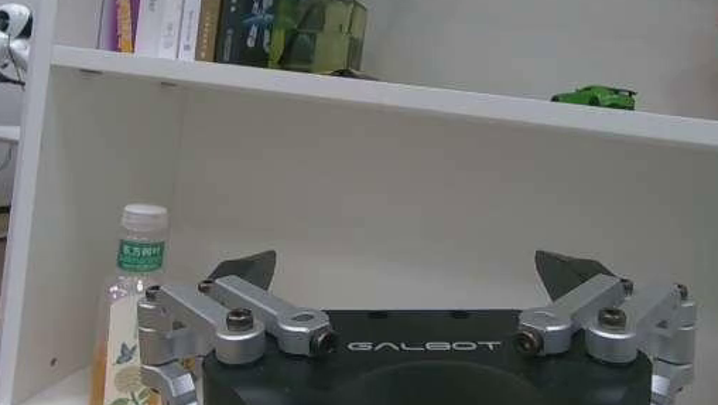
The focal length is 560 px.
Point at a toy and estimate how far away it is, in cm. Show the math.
Position in the image: (622, 98)
Opposite edges: (566, 92), (634, 100)
Span in pixels = √((634 - 566)² + (100 - 92)²) = 68 px
Physical span ≈ 5.9 cm
Distance from the camera = focal length · physical span / span in pixels = 560 · 5.9 / 68 = 48.6 cm
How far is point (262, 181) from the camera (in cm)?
72.3
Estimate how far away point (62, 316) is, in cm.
57.3
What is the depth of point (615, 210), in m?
0.64
